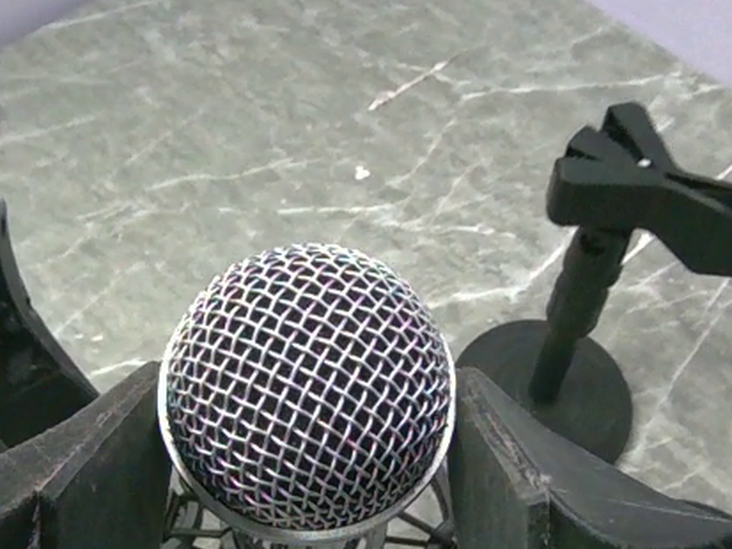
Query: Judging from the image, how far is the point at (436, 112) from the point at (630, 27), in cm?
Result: 19.1 cm.
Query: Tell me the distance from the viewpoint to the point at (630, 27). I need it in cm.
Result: 65.5 cm.
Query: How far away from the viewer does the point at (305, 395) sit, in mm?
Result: 113 mm.
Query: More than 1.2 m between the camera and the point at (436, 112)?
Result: No.
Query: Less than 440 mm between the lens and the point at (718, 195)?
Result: Yes.
